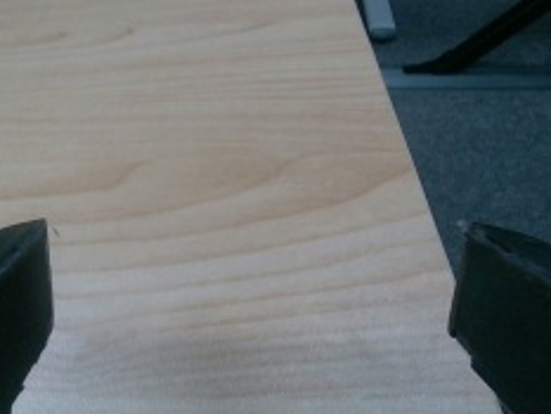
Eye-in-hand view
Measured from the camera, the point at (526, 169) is 114.4 cm away.
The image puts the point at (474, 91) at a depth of 133.1 cm.
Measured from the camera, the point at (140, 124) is 19.4 cm away.
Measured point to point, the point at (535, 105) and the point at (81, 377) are 136.5 cm apart.
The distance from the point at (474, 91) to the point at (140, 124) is 127.5 cm.
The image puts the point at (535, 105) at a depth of 129.5 cm.
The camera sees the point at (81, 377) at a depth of 12.3 cm.
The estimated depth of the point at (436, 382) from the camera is 12.8 cm.
